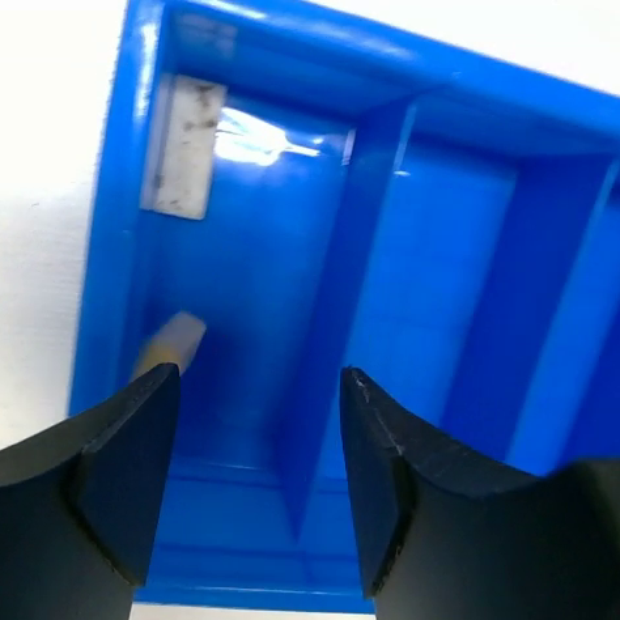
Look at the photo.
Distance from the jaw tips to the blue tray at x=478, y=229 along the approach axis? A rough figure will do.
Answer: Around 11 cm
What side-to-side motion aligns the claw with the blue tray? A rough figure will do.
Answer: 10 cm to the right
